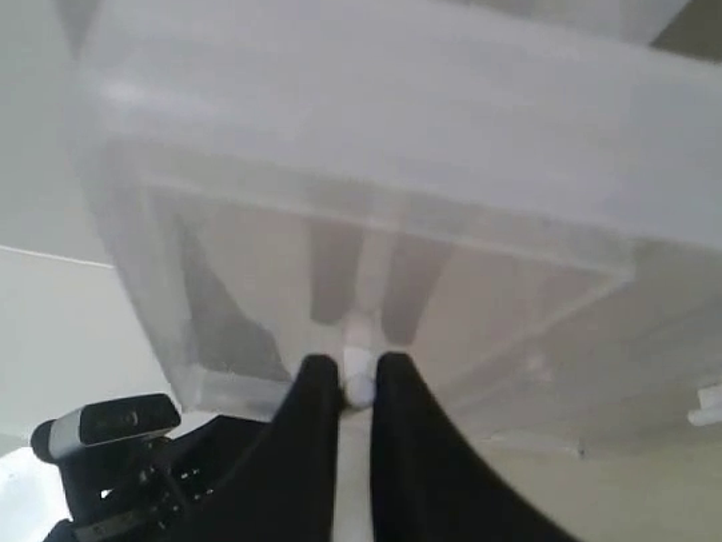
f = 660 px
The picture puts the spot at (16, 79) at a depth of 0.60m.
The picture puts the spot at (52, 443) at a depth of 0.38m.
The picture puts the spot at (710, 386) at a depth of 0.24m.
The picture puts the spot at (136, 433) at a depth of 0.40m.
